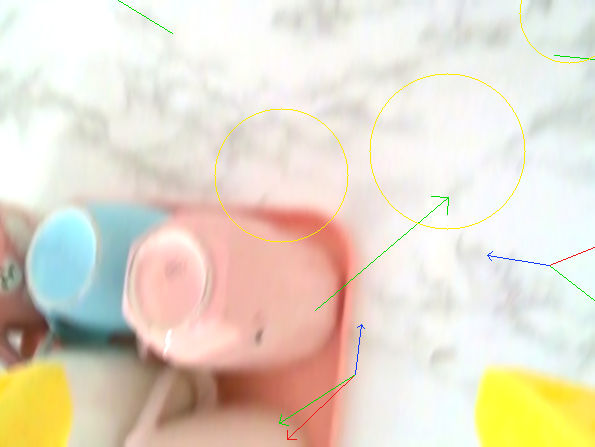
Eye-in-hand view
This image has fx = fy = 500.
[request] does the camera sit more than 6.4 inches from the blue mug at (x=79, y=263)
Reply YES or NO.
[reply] YES
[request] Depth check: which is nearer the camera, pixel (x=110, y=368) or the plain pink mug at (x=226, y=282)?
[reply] the plain pink mug at (x=226, y=282)
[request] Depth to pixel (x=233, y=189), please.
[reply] about 14.0 inches
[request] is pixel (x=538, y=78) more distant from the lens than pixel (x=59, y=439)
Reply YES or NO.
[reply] YES
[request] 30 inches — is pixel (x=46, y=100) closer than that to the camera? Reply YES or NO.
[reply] YES
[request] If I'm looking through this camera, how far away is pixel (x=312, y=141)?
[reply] about 13.2 inches
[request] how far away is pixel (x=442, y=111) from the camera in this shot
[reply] about 12.0 inches
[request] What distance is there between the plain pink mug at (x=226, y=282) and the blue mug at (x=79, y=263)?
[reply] about 3.7 inches
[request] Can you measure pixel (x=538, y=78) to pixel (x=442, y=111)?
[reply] about 2.1 inches
